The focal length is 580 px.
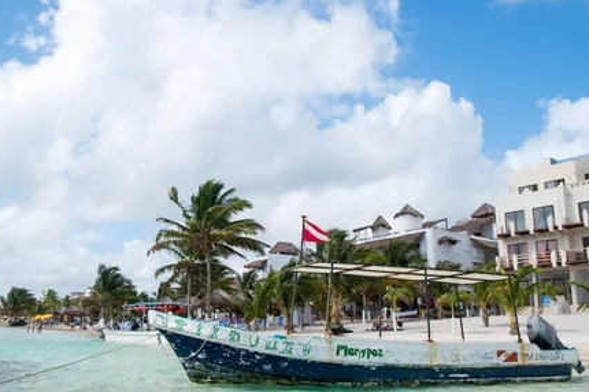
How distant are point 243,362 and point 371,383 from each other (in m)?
3.27

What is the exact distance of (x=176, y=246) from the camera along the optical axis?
119 feet

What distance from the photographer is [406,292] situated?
128 feet

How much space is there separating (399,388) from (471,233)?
50.0 meters

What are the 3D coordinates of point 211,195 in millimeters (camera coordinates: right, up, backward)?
(-5244, 34, -36572)

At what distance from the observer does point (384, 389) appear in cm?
1482

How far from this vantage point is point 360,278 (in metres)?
39.4

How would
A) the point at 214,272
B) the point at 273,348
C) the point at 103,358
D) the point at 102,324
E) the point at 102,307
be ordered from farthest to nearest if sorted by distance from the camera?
the point at 102,307 > the point at 102,324 > the point at 214,272 > the point at 103,358 > the point at 273,348

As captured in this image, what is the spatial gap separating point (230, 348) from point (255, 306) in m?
20.8

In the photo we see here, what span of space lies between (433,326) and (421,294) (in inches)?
587

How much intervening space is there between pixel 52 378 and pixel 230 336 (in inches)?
318

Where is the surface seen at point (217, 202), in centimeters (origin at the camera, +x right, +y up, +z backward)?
(-493, -40, -3685)

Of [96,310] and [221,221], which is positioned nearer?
[221,221]

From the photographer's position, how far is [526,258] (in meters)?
41.6

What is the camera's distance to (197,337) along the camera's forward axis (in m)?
14.9

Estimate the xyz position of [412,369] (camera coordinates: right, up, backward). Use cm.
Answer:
(297, -437, -1503)

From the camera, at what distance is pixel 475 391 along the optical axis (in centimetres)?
1490

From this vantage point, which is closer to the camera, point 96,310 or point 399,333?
point 399,333

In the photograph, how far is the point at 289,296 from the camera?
121ft

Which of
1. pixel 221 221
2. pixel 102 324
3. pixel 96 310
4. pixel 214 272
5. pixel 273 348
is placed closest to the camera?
pixel 273 348

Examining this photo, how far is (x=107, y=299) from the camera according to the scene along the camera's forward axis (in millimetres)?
65042

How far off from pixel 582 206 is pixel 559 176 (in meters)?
4.74

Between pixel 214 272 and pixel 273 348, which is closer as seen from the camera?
pixel 273 348
